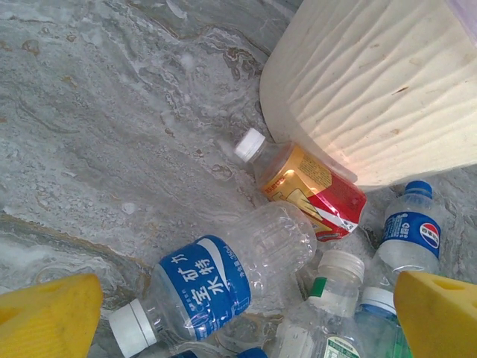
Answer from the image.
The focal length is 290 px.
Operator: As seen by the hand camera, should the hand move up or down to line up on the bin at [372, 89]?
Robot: up
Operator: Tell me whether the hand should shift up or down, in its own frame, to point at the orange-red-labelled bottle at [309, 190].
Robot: down
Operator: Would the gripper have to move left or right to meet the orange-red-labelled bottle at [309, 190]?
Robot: right
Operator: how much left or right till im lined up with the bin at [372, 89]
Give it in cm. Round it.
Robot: 9 centimetres right
